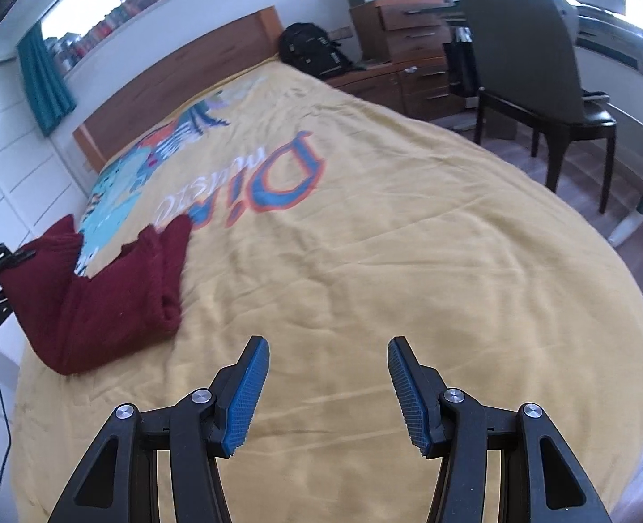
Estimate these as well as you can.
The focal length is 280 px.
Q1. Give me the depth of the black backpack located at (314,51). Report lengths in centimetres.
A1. Close to 122.2 cm.

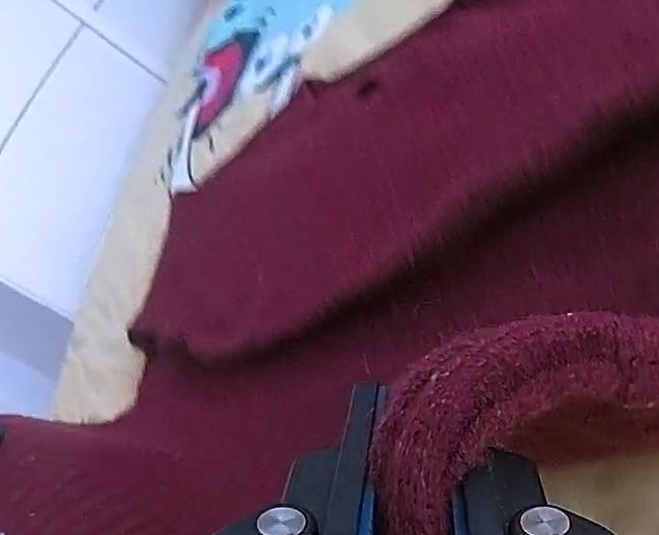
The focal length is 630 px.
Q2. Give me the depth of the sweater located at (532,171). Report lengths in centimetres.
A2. Close to 24.6 cm.

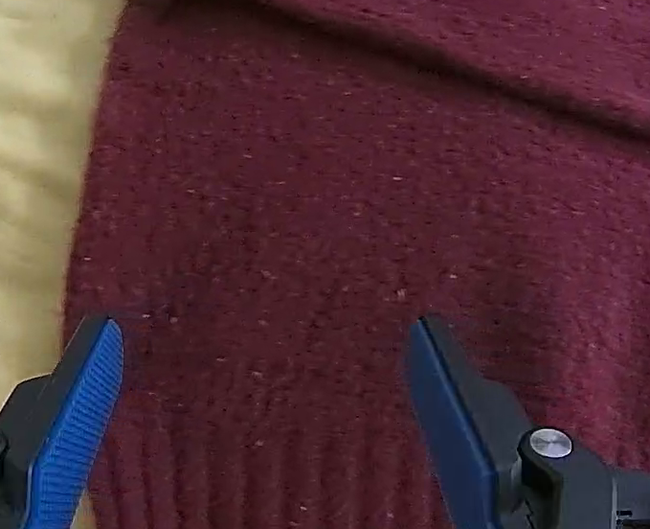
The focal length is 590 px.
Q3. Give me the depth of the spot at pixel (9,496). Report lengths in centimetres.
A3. Close to 6.9 cm.

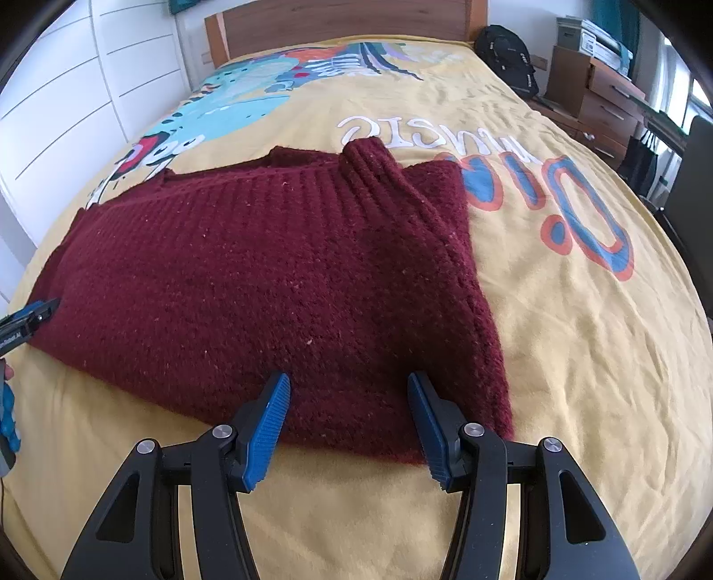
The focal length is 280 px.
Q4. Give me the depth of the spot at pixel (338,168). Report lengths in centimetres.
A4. Close to 19.1 cm.

